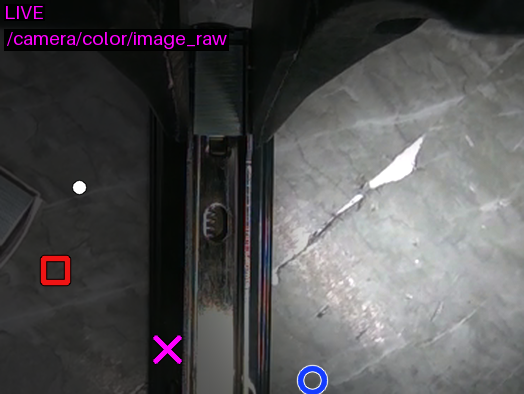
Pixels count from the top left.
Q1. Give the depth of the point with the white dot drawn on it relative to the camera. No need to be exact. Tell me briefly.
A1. Roughly 6 inches from the viewpoint.

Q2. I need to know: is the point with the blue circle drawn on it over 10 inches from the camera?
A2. no

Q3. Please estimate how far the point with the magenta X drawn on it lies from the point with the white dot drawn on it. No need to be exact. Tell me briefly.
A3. About 2 inches, straight-line.

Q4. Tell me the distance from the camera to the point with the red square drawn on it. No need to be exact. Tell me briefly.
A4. 6 inches, roughly.

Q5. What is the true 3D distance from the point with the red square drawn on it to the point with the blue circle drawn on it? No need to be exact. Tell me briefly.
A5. That's roughly 3 inches.

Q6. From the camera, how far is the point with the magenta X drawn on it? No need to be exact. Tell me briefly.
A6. 6 inches, roughly.

